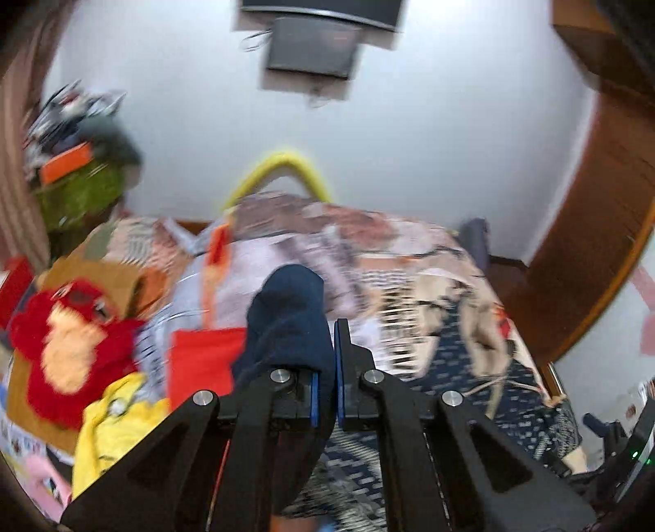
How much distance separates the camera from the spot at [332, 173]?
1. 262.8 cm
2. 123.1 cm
2
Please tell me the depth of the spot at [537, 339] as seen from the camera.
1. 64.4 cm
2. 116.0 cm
2
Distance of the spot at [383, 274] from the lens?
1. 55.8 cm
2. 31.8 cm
1
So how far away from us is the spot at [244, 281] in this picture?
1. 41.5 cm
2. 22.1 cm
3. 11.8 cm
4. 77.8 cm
1
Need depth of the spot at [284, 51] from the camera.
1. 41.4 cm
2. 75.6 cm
2
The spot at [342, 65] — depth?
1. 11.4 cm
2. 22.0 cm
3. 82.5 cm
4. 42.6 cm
3
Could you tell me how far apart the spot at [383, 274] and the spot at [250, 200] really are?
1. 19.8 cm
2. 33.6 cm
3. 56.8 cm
2
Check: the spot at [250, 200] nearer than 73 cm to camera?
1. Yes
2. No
1
